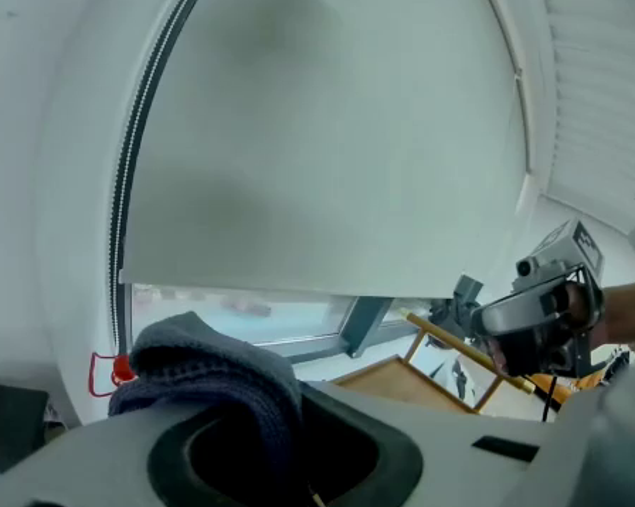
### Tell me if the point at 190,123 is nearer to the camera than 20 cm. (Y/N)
N.

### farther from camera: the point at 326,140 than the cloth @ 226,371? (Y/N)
Y.

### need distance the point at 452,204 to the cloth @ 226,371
The distance is about 1058 mm.

